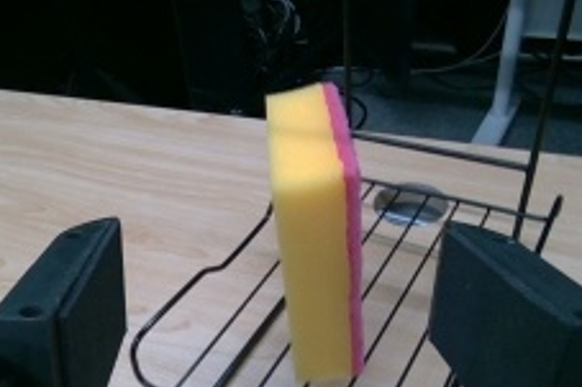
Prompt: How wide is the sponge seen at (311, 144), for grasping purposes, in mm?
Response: 28 millimeters

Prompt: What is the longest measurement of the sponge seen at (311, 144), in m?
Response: 0.124 meters

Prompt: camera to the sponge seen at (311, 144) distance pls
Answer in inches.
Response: 7.7 inches

